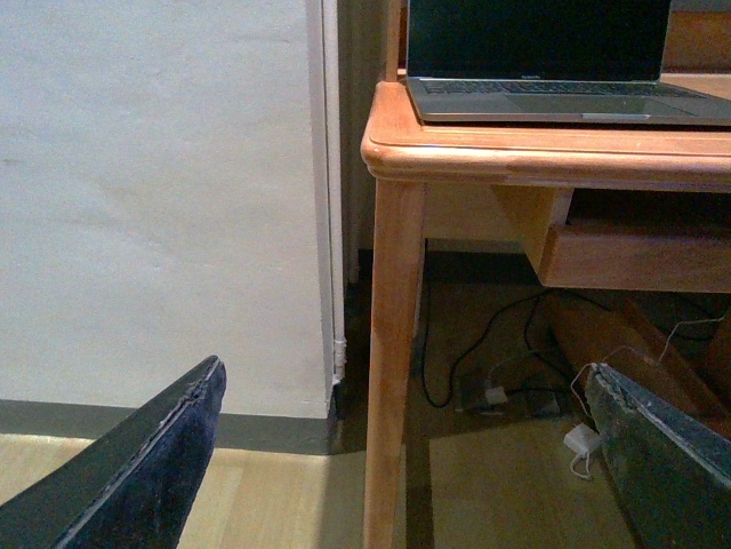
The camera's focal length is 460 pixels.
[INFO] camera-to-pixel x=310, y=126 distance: 0.613 metres
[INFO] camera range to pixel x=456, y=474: 0.928 metres
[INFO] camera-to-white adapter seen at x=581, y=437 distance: 0.979 metres
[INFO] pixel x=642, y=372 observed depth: 1.028 metres
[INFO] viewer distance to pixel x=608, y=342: 1.131 metres
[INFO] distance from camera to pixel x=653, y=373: 1.024 metres
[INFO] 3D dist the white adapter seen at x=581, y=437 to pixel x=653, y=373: 0.230 metres
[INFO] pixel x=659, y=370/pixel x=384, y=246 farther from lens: Pixel x=659, y=370
